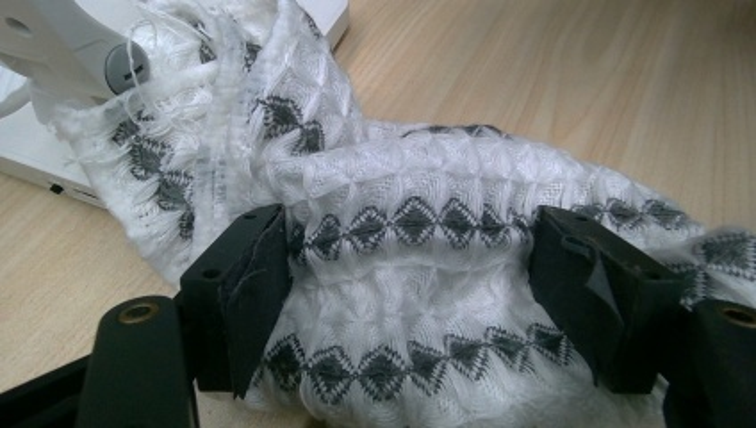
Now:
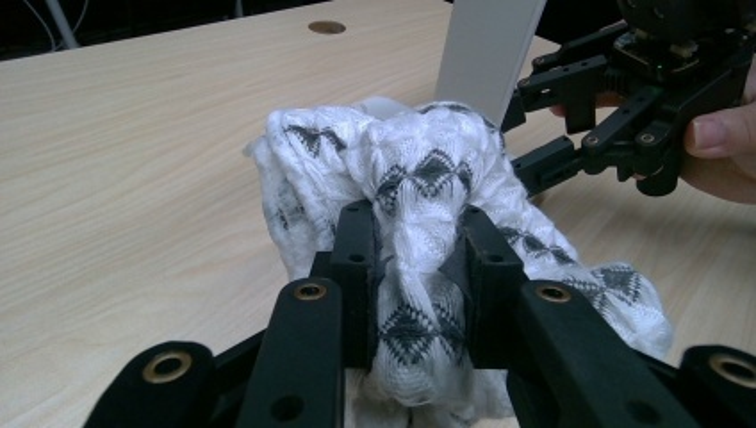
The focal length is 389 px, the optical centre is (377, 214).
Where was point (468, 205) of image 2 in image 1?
moved
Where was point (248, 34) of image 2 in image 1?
out of view
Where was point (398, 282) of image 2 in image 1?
moved
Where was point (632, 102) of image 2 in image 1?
out of view
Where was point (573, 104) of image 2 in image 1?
out of view
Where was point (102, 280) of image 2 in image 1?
out of view
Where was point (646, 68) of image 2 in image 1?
out of view
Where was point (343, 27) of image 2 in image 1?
out of view
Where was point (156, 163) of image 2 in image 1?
out of view
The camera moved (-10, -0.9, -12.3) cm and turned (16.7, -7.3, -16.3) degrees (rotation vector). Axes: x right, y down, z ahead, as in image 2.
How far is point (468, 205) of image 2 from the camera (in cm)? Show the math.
Same point in image 1: it moved, so can't triangulate
Depth by eye: about 10.1 cm
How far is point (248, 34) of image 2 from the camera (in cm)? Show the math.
Same point in image 1: out of view, so can't triangulate
Depth by eye: about 47.1 cm
